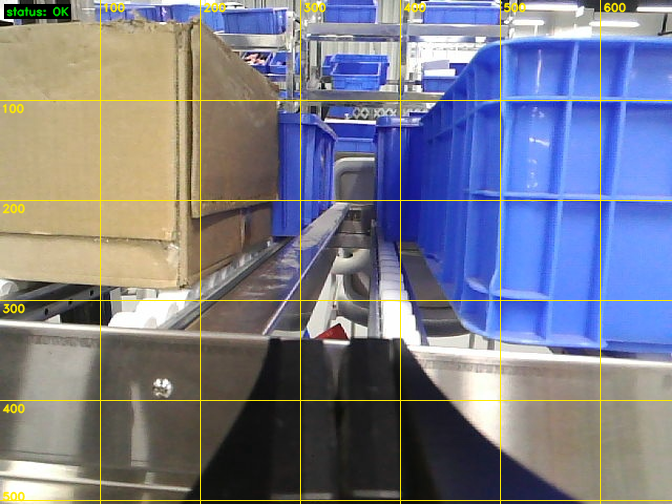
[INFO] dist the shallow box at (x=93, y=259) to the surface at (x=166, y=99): 135 millimeters
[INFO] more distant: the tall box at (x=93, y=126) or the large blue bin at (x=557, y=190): the tall box
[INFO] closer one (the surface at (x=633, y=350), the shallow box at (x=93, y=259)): the surface at (x=633, y=350)
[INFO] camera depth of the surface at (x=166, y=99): 376 millimeters
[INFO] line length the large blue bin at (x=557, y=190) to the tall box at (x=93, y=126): 320 millimeters
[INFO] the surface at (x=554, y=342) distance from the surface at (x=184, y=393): 196 millimeters
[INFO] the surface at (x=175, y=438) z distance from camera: 237 millimeters
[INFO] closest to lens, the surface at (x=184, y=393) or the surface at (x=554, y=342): the surface at (x=184, y=393)
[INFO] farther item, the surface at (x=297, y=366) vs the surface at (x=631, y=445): the surface at (x=631, y=445)
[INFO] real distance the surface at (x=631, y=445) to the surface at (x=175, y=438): 198 millimeters
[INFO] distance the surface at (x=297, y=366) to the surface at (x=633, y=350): 254 millimeters
